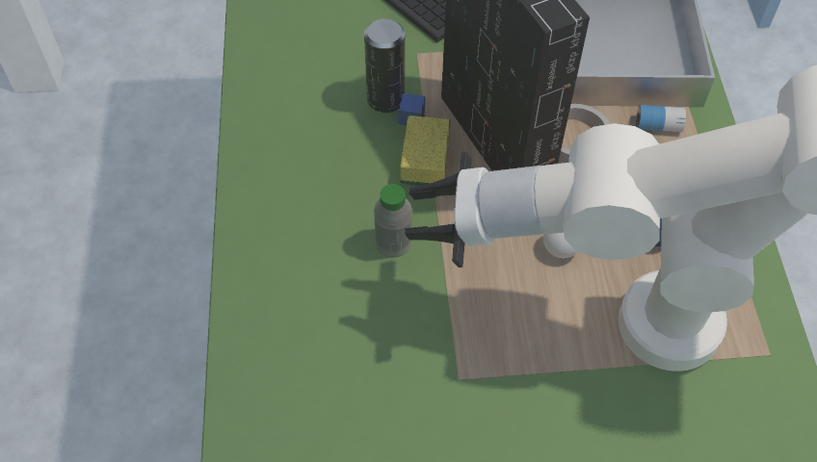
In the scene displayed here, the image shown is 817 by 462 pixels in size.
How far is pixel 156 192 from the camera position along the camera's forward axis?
7.182ft

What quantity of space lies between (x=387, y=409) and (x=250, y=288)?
0.768ft

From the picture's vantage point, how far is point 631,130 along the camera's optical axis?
0.94 m

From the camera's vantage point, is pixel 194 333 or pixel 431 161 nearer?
pixel 431 161

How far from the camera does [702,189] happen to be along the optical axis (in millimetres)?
880

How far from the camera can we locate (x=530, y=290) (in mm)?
1182

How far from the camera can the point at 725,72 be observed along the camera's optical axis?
94.71 inches

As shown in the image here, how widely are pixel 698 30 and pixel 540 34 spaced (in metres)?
0.46

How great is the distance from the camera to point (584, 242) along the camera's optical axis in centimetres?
94.9

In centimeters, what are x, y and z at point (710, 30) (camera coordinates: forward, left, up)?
(248.8, -78.1, 52.0)

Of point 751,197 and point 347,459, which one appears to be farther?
point 347,459

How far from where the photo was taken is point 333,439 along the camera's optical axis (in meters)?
1.07

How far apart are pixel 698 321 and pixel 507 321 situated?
0.22 meters

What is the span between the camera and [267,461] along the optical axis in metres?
1.06

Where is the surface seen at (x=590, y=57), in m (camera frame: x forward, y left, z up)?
(1.397, -0.264, 0.253)

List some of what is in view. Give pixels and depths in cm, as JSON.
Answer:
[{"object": "box", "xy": [513, 75], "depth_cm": 110.7}, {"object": "battery", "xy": [661, 118], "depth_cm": 129.9}]

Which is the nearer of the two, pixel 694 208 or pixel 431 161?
pixel 694 208

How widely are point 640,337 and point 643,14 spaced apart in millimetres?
569
